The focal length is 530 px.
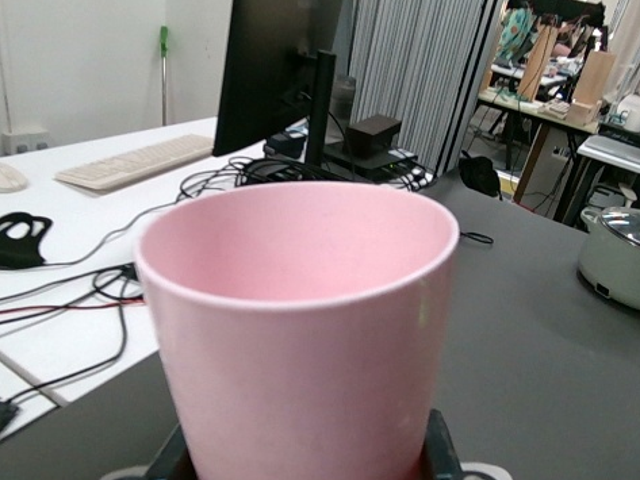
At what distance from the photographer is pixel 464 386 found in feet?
2.404

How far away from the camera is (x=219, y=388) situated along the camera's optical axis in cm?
9.5

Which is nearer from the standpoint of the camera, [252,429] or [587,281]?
[252,429]

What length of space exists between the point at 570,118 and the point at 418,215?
2.711 metres

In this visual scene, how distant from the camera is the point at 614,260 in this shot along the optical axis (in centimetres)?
99.0

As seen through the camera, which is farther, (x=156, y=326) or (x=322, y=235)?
(x=322, y=235)

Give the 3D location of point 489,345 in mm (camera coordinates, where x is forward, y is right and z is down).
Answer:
(826, 273, 171)

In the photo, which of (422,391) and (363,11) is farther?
(363,11)

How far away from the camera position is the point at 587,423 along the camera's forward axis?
2.297 ft

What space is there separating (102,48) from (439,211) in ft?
8.488

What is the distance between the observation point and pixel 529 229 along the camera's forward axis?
1271 mm

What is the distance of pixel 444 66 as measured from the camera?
7.884 feet

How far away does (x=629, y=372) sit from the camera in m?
0.819

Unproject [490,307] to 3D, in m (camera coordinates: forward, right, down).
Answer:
(0.926, 0.308, 0.122)

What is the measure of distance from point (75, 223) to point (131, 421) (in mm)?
493

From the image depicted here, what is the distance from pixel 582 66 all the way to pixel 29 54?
2.401m

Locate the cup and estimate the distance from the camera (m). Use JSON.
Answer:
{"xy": [305, 337], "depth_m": 0.085}

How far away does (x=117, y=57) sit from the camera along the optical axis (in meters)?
2.440
